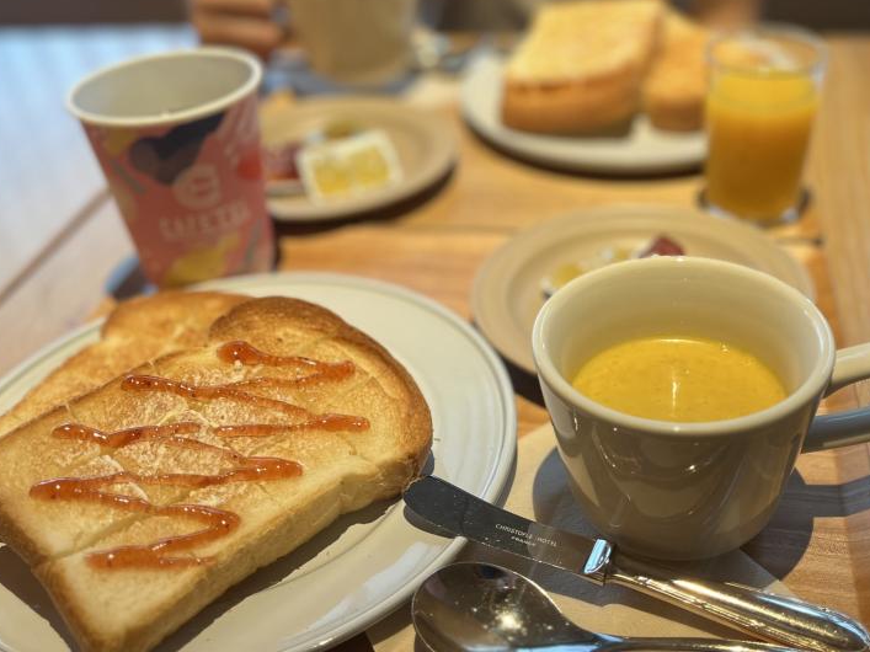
Seen from the camera, the white ceramic plate at pixel (x=585, y=240) lies at a depth of 47 centimeters.
Between pixel (x=774, y=208) and the beige soup mug at pixel (x=703, y=457), the greater distance from the camera belongs to pixel (x=774, y=208).
Comparing the toasted bread slice at pixel (x=581, y=64) and the red paper cup at pixel (x=183, y=159), the more distant object is the toasted bread slice.
The distance between the lens and the glass of beverage at pixel (x=761, y=121) is 48 centimeters.
